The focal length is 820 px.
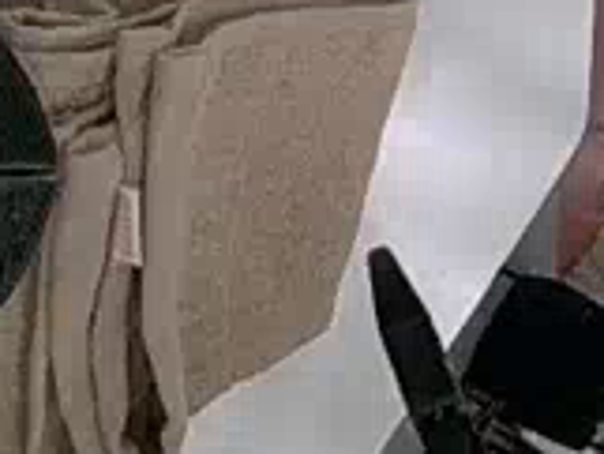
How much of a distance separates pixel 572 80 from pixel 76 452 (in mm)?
586

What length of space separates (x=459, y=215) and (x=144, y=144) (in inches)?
17.35

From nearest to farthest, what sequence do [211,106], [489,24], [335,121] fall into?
[211,106]
[335,121]
[489,24]

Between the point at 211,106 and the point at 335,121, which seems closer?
the point at 211,106

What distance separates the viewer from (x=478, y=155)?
24.08 inches

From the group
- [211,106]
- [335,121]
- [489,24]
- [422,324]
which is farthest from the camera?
[489,24]

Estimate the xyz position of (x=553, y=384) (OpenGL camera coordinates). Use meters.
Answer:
(1.454, -0.907, -4.715)

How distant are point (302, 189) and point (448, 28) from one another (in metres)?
0.187

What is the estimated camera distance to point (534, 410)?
15.961 feet

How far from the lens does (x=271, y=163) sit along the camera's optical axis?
0.989ft

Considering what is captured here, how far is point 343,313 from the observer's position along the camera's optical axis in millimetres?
538

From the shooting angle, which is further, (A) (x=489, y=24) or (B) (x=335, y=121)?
(A) (x=489, y=24)

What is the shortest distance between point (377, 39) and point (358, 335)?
31.6 centimetres

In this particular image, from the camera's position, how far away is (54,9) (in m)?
0.229

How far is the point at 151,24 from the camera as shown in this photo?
9.14 inches

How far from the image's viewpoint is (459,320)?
0.816m

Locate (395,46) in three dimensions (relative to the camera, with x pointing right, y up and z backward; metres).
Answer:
(0.037, 0.071, -0.317)

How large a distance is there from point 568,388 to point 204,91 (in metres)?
4.780

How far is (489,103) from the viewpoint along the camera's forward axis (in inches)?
22.73

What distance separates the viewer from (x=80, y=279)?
9.73 inches

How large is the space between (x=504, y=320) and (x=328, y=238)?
457.8cm

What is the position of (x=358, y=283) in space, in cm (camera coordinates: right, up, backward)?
(3.7, -3.6, -53.6)
